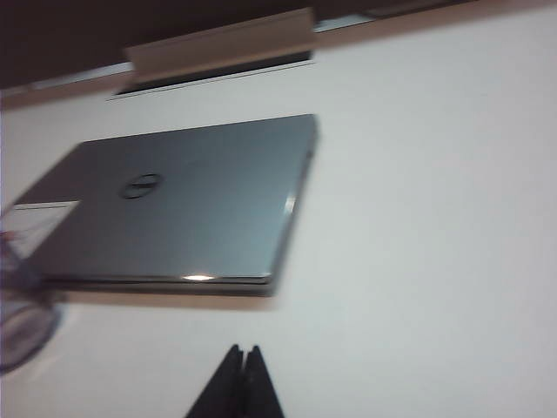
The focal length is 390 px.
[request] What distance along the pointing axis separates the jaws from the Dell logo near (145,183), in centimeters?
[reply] Approx. 28.4 cm.
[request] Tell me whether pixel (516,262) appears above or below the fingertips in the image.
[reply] Pixel (516,262) appears above the fingertips in the image.
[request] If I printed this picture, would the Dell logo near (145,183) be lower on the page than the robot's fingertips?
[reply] No.
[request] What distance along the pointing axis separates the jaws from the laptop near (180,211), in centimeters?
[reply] Approx. 22.4 cm.
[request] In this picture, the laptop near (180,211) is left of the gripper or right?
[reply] I'd say left.
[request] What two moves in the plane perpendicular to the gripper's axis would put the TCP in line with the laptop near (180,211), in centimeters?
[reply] Shift 8.4 cm left and 9.8 cm down.
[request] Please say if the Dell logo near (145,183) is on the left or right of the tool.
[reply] It's left for the Dell logo near (145,183).
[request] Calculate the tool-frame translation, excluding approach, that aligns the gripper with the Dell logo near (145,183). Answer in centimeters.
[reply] Go 13.4 cm left and 10.4 cm down.
